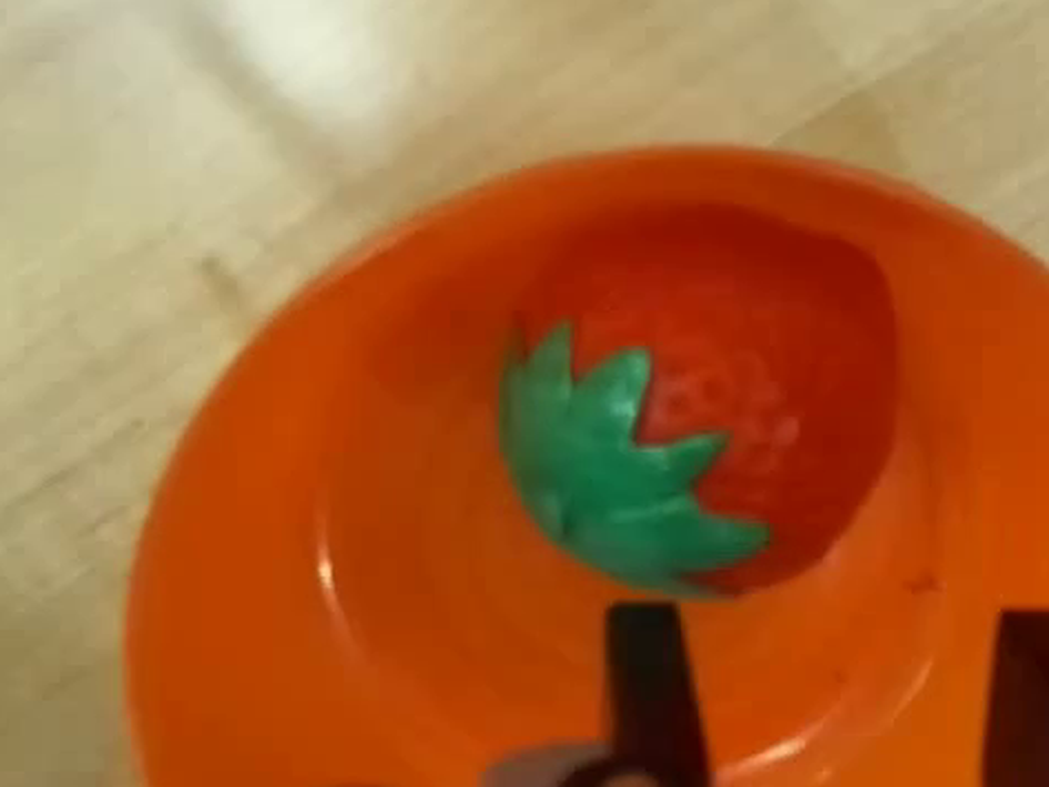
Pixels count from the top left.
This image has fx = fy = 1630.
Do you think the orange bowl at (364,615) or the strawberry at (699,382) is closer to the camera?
The strawberry.
